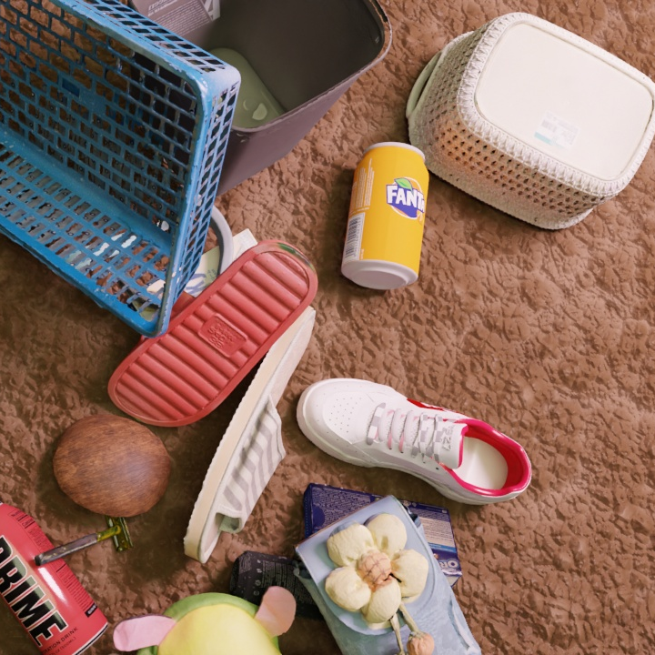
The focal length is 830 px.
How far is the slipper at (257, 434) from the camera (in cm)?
80.4
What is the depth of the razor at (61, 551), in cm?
76.5
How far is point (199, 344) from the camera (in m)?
0.757
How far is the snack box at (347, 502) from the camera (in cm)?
81.9
